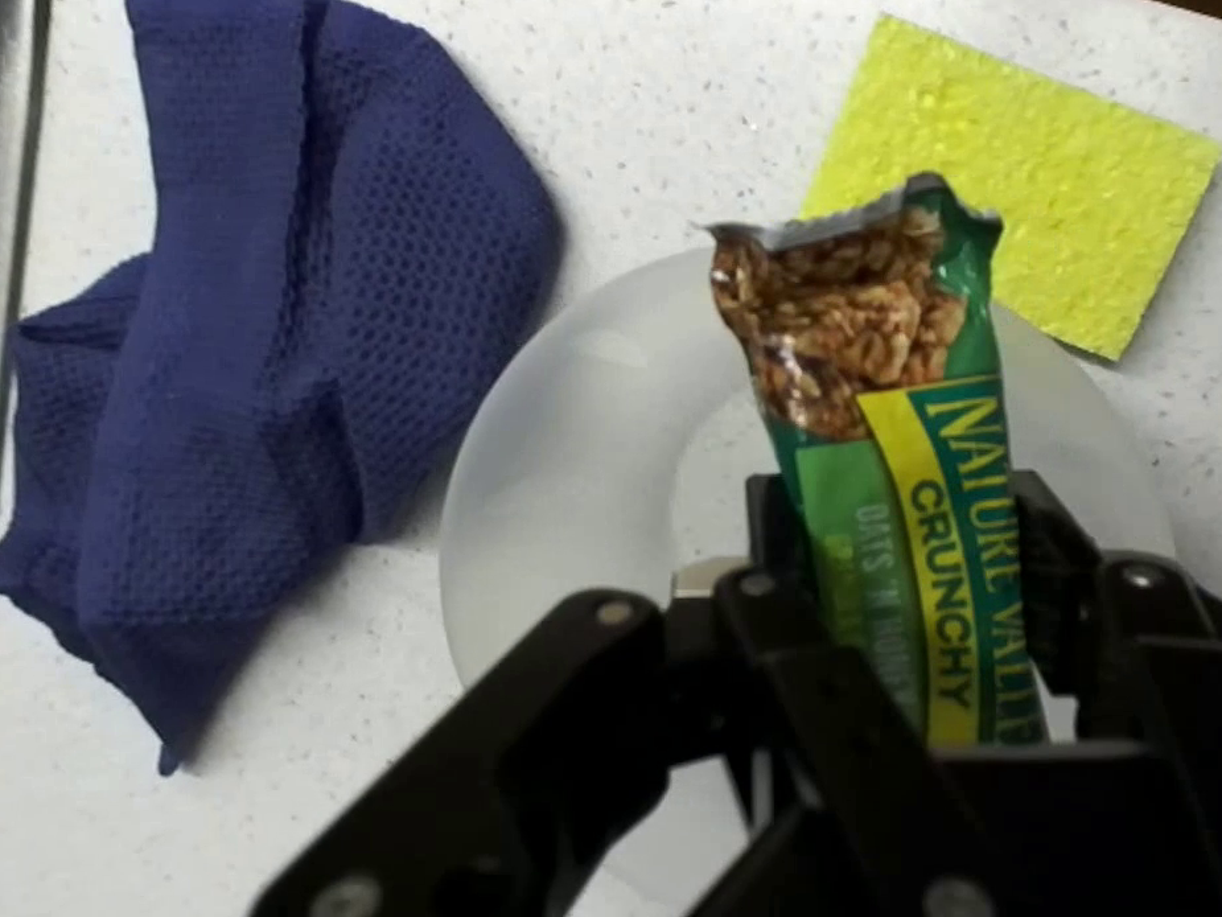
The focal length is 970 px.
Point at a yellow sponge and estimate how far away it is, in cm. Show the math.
Location: (1089, 172)
Opposite edges: (839, 117), (1173, 254)
Size in pixels = √((1173 − 839)² + (254 − 117)²) = 361 px
Physical size ≈ 11.3 cm
Distance = focal length × physical size ÷ size in pixels = 970 × 11.3 ÷ 361 = 30.4 cm
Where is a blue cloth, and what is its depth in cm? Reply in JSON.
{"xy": [255, 379], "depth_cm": 32.1}
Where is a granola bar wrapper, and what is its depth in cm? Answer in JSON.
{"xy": [854, 291], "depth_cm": 15.3}
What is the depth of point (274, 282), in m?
0.324
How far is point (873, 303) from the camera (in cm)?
15.2
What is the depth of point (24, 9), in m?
0.359
